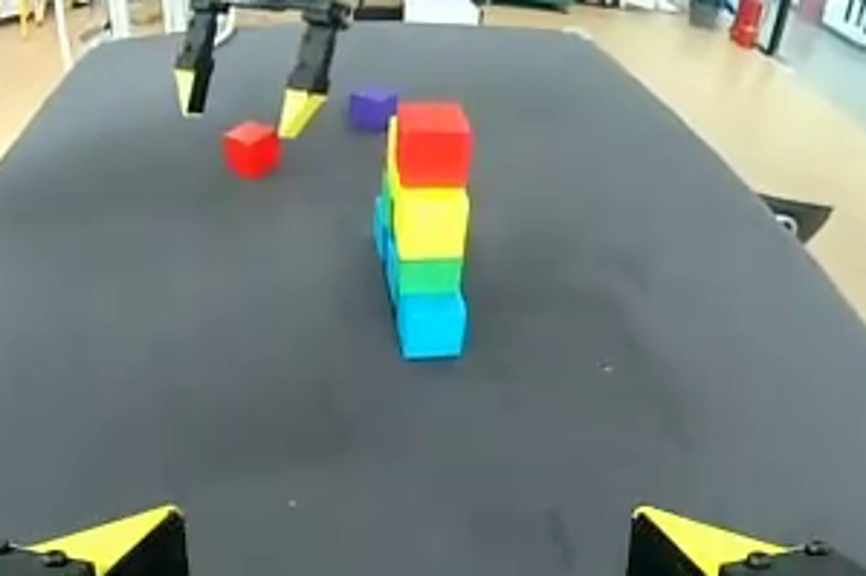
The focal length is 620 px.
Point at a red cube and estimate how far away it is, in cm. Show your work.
Position in the image: (433, 128)
Edges: (398, 144), (470, 144)
Size in the image = 470 - 398 = 72 px
Real size ≈ 3.1 cm
Depth = focal length · real size / size in the image = 620 · 3.1 / 72 = 26.7 cm
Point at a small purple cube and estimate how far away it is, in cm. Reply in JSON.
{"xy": [369, 105], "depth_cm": 49.7}
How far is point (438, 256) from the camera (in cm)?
28.9
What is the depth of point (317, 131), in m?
0.500
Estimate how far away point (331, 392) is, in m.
0.296
